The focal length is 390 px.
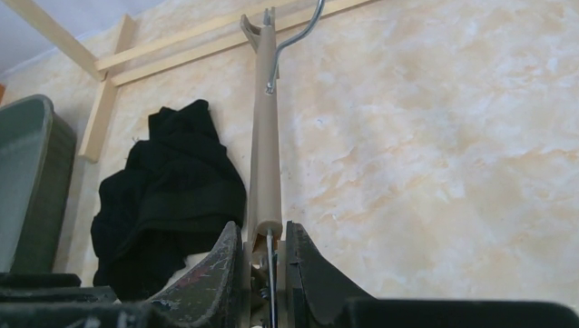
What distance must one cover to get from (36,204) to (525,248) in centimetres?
49.4

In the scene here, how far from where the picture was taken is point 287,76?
0.460 m

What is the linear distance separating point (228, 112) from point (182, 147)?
74mm

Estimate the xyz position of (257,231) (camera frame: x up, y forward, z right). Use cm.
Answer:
(-2.5, 14.5, -1.2)

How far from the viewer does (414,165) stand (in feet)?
1.142

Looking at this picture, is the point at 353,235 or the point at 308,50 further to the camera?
the point at 308,50

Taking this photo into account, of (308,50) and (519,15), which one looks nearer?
(519,15)

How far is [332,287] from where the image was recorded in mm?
84

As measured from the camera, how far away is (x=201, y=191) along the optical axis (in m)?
0.375

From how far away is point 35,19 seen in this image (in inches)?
18.61

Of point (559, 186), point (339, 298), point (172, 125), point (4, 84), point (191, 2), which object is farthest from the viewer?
point (4, 84)

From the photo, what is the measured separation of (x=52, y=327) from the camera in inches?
1.25

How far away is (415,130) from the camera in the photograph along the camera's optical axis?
1.194 ft

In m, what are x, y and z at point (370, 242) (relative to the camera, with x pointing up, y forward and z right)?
(-0.066, 0.329, 0.068)

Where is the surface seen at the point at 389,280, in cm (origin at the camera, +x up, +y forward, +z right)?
(-9.2, 30.9, 7.9)

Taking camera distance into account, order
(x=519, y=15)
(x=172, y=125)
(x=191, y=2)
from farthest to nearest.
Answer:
(x=191, y=2) > (x=172, y=125) > (x=519, y=15)

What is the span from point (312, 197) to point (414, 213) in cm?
9.4

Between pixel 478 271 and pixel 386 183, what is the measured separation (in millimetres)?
103

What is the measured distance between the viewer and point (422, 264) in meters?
0.305

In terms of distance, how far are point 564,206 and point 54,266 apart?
0.521 metres

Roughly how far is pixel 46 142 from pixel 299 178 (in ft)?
1.087

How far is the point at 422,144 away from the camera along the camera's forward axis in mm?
355
